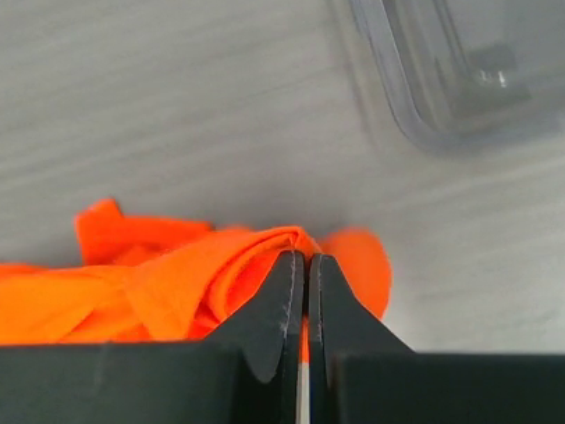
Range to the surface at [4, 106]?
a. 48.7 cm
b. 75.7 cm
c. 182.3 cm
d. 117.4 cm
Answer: a
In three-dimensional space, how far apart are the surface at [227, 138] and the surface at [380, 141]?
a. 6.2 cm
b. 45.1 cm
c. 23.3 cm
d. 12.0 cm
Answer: d
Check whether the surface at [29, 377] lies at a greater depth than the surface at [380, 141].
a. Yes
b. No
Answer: b
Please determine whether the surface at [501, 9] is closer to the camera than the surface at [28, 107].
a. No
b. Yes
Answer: b
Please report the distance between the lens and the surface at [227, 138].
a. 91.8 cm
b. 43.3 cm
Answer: b
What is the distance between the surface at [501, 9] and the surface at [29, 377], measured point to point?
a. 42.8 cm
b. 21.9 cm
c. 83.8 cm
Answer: a
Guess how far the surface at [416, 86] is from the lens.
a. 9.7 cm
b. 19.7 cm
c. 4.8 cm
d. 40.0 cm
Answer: d
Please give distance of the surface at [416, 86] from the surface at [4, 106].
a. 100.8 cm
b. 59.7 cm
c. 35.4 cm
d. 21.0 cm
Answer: c
